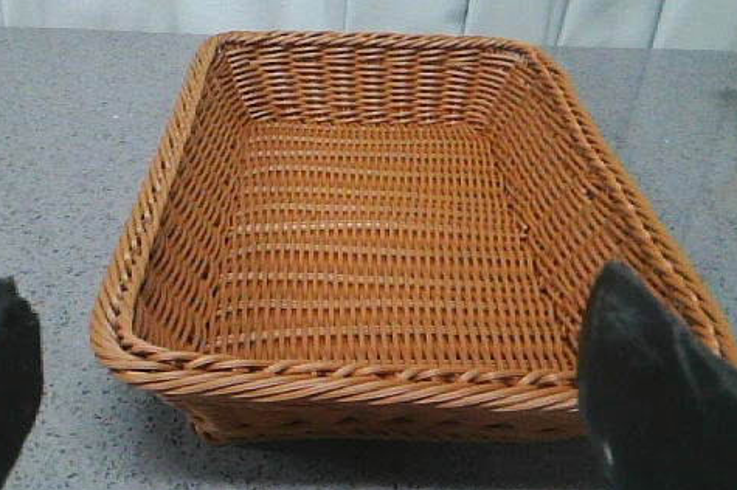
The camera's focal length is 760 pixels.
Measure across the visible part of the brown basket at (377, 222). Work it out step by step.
Physical size: about 24.0 cm
Opposite edges: (122, 237), (667, 235)
Size in pixels = sqrt((667 - 122)^2 + (237 - 235)^2) = 545 px
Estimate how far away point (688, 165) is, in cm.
54.0
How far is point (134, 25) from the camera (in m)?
0.714
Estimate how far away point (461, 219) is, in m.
0.448
